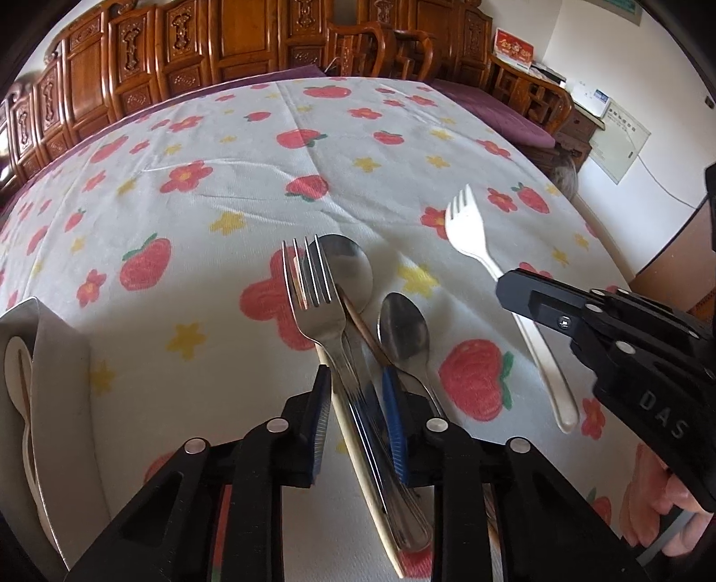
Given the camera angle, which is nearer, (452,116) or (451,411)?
(451,411)

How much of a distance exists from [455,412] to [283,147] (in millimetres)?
271

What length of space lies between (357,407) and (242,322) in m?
0.08

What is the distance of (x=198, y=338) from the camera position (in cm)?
13.8

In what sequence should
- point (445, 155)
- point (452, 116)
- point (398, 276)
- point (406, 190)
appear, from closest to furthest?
point (398, 276) < point (406, 190) < point (445, 155) < point (452, 116)

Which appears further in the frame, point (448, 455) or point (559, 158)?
point (559, 158)

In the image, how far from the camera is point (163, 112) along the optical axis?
30.7 centimetres

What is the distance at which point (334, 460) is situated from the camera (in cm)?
11.6

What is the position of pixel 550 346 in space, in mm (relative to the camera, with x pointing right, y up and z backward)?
(138, -30, -161)

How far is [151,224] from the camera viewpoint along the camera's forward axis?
175 millimetres

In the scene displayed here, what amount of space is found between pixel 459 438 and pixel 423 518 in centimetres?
7.5

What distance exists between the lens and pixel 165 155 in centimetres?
22.8

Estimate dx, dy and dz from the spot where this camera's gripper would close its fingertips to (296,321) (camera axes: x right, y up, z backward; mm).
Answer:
(-32, 26, -14)

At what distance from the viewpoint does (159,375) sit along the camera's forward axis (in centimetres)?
12.3

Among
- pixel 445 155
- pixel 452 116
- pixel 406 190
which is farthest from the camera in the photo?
pixel 452 116

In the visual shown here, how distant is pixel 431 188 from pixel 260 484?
24.5 centimetres

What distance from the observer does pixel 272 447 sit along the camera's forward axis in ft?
0.22

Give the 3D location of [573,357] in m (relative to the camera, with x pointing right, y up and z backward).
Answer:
(0.164, -0.040, -0.158)

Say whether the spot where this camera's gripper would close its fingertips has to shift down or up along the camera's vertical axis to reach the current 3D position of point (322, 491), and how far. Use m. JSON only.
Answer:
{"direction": "down", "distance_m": 0.054}

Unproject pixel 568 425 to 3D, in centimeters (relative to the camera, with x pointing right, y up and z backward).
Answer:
(10.6, -6.1, -9.8)

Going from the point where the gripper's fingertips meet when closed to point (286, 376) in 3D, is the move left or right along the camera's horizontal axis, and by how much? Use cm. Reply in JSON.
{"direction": "left", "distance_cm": 3.6}

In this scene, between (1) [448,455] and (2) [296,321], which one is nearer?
(1) [448,455]

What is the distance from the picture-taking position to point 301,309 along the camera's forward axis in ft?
0.48

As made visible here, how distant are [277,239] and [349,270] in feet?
0.19

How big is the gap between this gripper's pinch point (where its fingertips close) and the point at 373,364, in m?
0.01

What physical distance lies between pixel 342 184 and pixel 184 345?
0.17 m

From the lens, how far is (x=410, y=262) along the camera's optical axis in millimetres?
180
